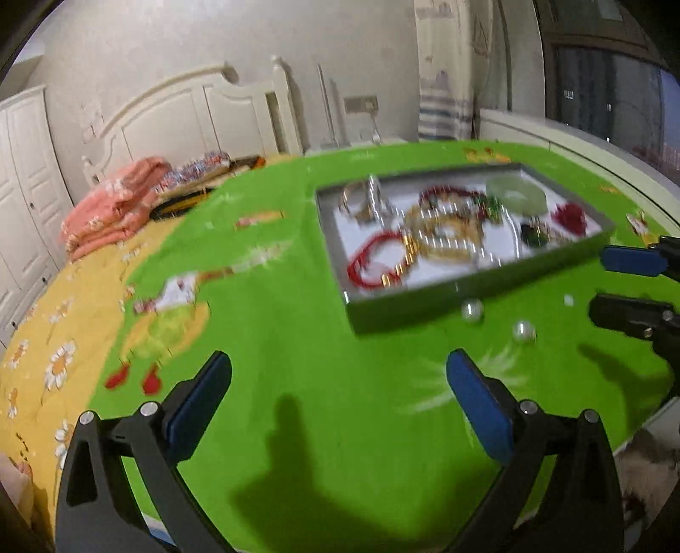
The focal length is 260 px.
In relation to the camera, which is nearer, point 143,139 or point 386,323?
point 386,323

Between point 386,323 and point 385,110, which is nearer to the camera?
point 386,323

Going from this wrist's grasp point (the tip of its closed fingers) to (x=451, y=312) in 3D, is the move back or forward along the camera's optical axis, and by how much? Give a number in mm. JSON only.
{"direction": "forward", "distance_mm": 29}

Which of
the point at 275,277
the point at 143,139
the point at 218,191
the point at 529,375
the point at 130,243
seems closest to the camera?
the point at 529,375

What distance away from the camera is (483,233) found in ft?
0.698

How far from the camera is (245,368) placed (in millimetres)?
154

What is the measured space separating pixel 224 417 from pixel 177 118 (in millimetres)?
1575

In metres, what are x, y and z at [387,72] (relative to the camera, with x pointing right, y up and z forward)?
(0.253, 1.077, 1.028)

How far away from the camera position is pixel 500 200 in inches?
9.27

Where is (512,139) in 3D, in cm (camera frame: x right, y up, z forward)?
(54.7, 44.3, 60.3)

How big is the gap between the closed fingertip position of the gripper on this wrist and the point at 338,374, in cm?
2.2

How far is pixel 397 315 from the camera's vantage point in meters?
0.153

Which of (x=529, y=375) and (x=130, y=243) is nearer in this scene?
(x=529, y=375)

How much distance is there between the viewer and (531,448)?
45 millimetres

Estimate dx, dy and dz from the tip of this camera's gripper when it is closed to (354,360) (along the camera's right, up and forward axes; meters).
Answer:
(0.009, -0.012, 0.017)

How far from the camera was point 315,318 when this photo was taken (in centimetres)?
17.6

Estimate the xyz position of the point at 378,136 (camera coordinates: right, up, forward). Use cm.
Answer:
(19.9, 71.5, 115.8)

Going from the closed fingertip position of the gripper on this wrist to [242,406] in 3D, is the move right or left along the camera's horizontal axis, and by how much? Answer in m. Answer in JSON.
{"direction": "left", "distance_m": 0.056}

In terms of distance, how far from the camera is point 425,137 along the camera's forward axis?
1006 millimetres

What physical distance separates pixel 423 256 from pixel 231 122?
4.543ft

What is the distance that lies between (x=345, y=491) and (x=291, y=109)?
1429 millimetres

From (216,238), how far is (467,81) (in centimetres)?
95.4

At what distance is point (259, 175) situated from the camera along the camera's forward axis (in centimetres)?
47.1

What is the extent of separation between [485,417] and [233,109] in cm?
149.8

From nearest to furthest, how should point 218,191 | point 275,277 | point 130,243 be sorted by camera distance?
point 275,277
point 218,191
point 130,243

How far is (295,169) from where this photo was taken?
0.454m

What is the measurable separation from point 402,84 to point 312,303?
4.660 feet
